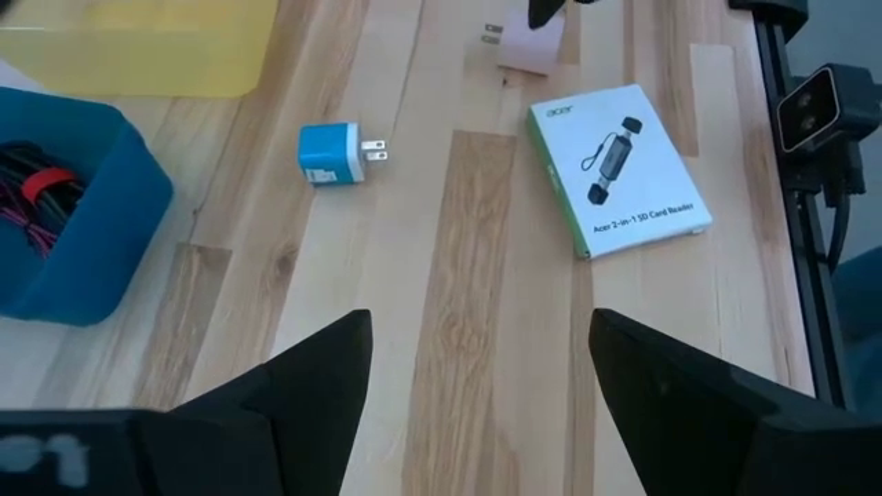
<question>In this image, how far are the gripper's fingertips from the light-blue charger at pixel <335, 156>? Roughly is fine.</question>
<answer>0.21 m</answer>
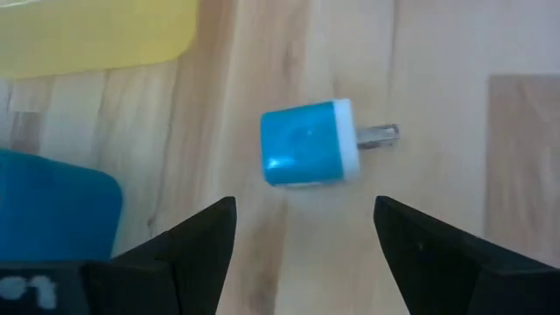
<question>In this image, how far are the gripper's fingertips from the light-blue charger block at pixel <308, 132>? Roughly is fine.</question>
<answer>0.03 m</answer>
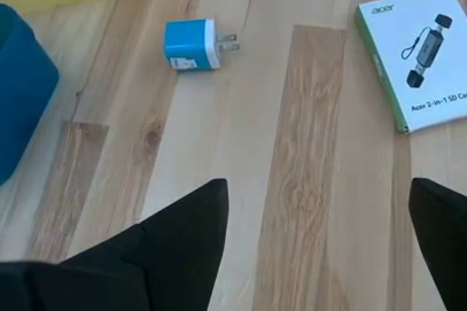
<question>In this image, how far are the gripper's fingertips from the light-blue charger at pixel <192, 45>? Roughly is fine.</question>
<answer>0.21 m</answer>
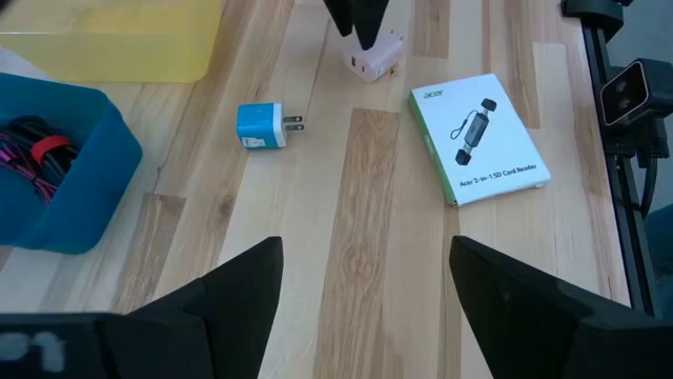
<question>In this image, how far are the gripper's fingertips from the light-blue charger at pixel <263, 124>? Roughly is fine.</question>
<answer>0.21 m</answer>
